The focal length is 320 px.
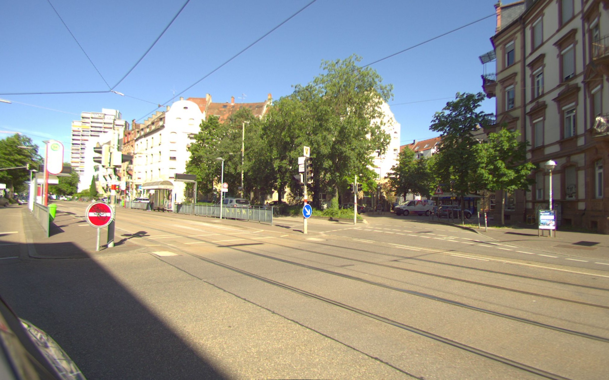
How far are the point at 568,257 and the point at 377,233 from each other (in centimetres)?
760

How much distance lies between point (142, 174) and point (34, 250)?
68.2 metres

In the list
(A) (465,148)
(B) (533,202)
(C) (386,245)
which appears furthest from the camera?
(A) (465,148)

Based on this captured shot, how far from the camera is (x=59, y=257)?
306 inches

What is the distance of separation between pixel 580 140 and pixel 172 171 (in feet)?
194

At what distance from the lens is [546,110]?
22.0 m

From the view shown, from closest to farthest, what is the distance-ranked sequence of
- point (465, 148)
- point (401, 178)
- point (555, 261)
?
point (555, 261) < point (465, 148) < point (401, 178)

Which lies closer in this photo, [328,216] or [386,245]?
[386,245]

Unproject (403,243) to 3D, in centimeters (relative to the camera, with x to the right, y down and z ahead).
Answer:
(406, 205, 1235)

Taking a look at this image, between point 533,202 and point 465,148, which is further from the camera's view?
point 465,148

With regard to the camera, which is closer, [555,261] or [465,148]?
[555,261]

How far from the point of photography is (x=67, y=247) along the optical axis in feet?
31.0

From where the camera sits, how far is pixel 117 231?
15.2 meters

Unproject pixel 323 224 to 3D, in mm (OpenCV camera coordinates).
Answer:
(1830, 2620, 24333)

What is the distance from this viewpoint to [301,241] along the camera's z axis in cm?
1224

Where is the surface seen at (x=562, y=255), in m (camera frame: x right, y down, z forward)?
(8.95, 2.20, 10.78)

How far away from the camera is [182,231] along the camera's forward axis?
16239mm

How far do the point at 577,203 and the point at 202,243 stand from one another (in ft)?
70.3

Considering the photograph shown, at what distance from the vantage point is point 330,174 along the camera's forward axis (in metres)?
27.7

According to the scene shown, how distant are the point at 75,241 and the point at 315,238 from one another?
869cm

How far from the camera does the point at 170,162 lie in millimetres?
61372

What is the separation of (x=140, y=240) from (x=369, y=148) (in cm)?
1772

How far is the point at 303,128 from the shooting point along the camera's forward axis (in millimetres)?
24851
